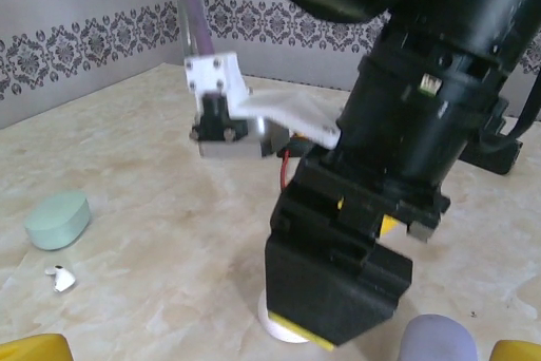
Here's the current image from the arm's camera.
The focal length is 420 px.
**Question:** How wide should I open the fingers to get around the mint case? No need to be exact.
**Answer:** About 5 centimetres.

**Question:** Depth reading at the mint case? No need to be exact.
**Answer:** Estimated at 34 centimetres.

